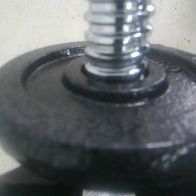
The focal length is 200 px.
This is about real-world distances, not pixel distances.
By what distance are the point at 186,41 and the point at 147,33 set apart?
0.149 ft

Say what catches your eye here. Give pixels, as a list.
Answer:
- dumbbell bar (117,37)

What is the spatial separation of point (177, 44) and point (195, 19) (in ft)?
0.12

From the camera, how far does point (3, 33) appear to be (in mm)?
261

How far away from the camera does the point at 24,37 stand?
0.26 meters

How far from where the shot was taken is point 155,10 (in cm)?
23.3

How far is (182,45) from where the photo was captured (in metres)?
0.23

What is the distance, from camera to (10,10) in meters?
0.26

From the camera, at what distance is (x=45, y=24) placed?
0.25 m

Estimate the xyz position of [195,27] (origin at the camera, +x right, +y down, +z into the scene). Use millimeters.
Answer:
(112, -81, 225)

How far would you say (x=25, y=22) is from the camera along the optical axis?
257mm

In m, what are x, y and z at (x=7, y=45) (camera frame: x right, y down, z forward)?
(-0.114, -0.067, 0.259)

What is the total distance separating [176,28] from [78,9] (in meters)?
0.12

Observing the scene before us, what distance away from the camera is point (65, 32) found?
24.8cm

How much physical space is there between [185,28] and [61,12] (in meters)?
0.15
